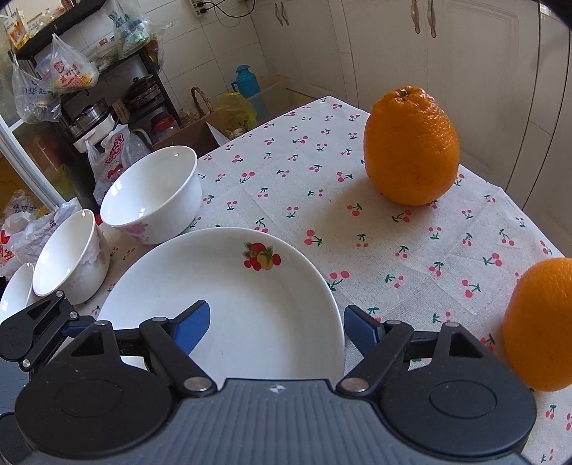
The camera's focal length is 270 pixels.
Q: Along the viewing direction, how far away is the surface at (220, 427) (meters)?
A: around 0.040 m
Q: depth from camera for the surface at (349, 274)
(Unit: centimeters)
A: around 18.1 cm
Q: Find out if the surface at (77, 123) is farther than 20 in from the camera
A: yes
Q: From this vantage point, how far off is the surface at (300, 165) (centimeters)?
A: around 26.4 cm
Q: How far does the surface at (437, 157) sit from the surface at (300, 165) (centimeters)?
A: around 14.3 cm
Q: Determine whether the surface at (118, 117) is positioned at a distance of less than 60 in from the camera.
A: yes
